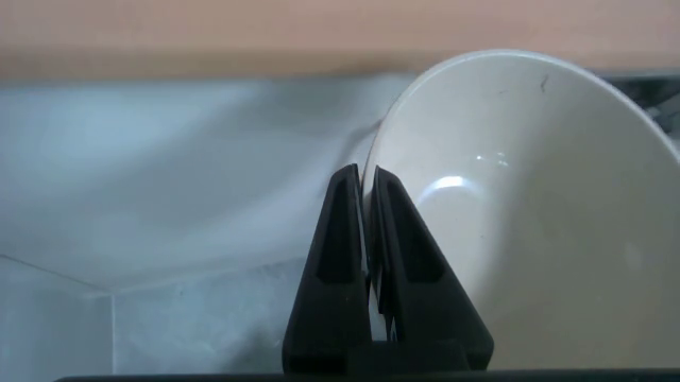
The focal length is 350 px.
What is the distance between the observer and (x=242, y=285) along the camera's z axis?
2.678ft

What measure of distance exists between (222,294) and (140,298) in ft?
0.554

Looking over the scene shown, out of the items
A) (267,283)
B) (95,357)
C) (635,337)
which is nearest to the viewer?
(635,337)

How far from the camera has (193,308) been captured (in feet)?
2.524

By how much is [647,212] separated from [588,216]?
0.022 metres

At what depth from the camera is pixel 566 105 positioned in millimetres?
154

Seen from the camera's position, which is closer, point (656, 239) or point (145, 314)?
point (656, 239)

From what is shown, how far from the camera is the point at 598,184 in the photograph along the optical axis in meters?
0.160

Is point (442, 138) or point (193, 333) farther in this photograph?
point (193, 333)

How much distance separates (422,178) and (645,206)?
0.096m

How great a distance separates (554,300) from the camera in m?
0.160

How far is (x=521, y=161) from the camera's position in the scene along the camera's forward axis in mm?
173

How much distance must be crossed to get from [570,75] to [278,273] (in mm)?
785

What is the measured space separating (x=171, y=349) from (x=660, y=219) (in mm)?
831

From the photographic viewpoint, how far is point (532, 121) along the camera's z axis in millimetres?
162

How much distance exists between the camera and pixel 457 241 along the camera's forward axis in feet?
0.559

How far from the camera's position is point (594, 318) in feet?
0.487

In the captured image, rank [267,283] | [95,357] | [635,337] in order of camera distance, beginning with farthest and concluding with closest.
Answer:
[267,283] → [95,357] → [635,337]

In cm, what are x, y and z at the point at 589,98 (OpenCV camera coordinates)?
(10.9, -4.2, 14.9)

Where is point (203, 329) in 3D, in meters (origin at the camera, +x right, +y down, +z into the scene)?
(-0.298, 0.302, 0.762)

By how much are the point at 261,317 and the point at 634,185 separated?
78.1 cm

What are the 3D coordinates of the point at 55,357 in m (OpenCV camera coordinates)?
(-0.407, 0.237, 0.494)

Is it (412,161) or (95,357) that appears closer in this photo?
(412,161)
